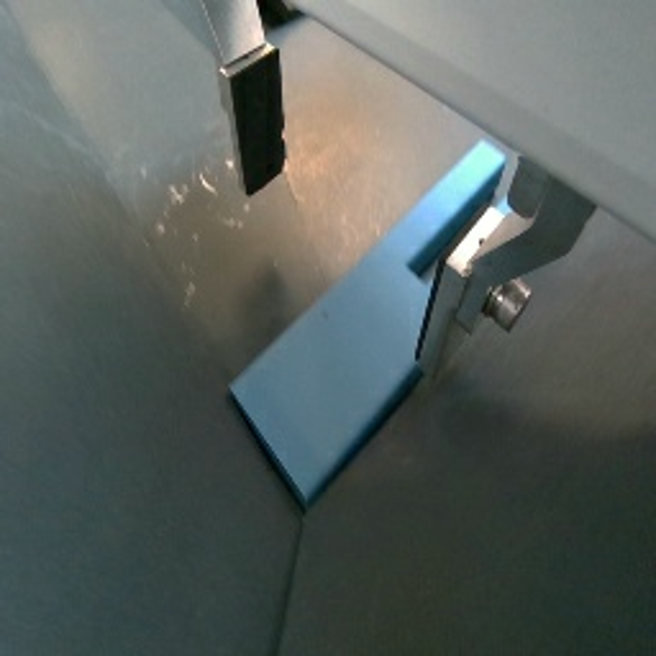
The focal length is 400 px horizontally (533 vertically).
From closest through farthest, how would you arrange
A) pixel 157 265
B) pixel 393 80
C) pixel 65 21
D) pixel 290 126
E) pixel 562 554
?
pixel 562 554
pixel 157 265
pixel 290 126
pixel 393 80
pixel 65 21

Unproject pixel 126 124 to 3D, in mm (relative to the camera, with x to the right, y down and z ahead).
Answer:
(-109, -86, 224)

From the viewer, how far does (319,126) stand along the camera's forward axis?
222mm

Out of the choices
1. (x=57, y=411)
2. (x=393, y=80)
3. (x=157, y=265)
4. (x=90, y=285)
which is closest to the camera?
(x=57, y=411)

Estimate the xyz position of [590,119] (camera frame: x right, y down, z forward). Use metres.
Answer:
(0.034, -0.020, 0.049)

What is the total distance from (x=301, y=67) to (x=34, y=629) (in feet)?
0.804

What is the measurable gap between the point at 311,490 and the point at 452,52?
9.6 cm

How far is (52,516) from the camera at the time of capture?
7.8 centimetres

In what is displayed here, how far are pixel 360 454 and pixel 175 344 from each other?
0.225 feet

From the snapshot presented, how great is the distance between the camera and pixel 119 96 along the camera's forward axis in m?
0.235

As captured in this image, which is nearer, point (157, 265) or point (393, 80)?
point (157, 265)

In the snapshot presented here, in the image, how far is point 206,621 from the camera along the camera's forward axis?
0.274 ft

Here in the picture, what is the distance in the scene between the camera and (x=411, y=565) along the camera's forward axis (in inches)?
3.33

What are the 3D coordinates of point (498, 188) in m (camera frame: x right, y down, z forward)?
(0.089, -0.053, 0.200)

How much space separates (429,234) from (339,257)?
40 mm

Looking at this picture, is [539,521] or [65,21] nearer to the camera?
[539,521]

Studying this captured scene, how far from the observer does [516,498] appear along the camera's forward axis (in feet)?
0.269

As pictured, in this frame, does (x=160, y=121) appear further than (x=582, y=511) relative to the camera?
Yes

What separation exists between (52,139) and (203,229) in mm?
73

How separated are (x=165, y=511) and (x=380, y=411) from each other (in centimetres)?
7.0

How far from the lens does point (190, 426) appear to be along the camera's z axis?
0.118 m

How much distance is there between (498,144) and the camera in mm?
217

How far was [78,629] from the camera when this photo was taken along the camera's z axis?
0.226 feet
